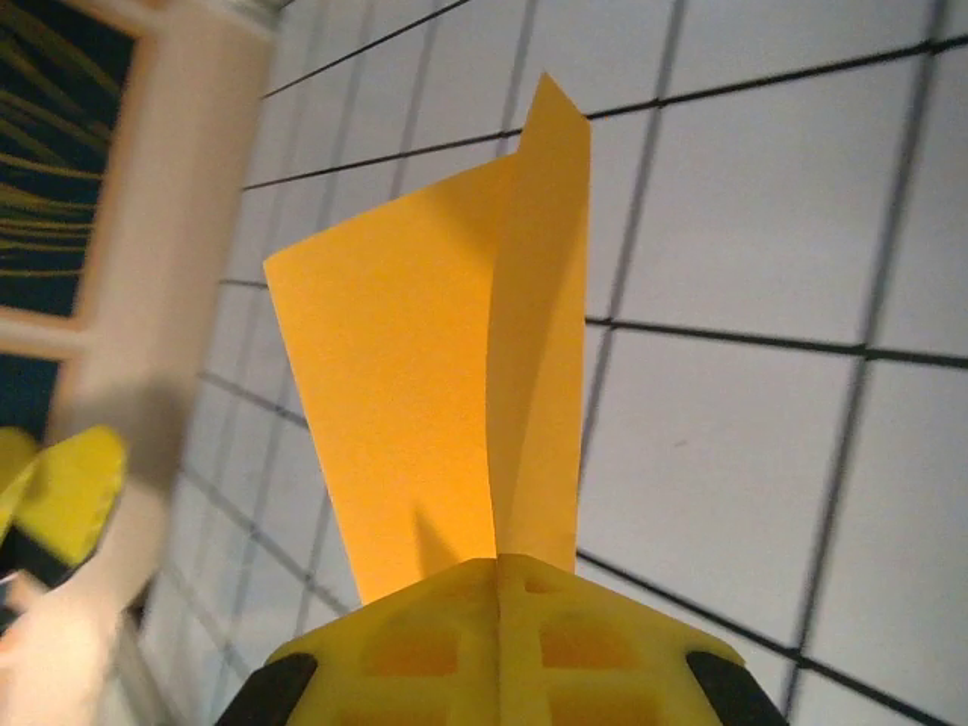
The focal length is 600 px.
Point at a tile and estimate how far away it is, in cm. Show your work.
Location: (753, 245)
Endpoints: (739, 330), (790, 83)
Size in the image = sqrt((790 - 739)^2 + (330 - 83)^2) = 252 px
Actual size ≈ 9.5 cm
Depth = focal length * actual size / size in the image = 600 * 9.5 / 252 = 22.6 cm
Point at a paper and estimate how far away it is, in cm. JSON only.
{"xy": [434, 369], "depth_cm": 12.1}
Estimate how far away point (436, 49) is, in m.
0.402
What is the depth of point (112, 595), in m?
0.685
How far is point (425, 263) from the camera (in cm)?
12.1
